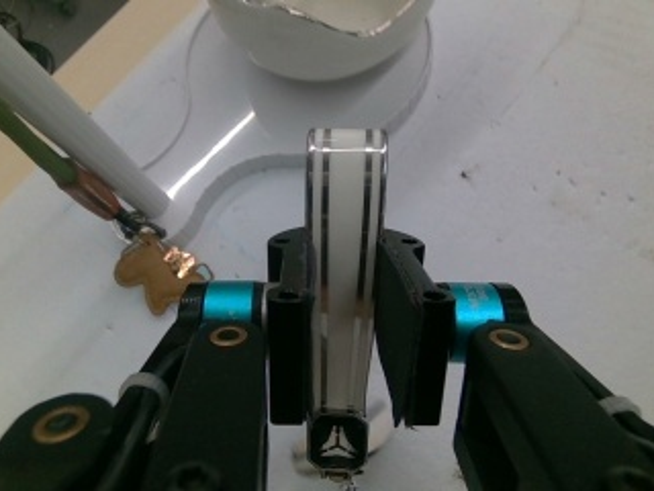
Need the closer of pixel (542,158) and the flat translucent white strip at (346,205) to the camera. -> flat translucent white strip at (346,205)
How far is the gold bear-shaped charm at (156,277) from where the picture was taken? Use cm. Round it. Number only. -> 25
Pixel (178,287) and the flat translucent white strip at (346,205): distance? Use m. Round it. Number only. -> 0.19
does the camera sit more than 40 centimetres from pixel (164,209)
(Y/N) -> N.
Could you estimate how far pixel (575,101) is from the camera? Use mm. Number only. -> 277
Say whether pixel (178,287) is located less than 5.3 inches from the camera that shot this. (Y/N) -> N.
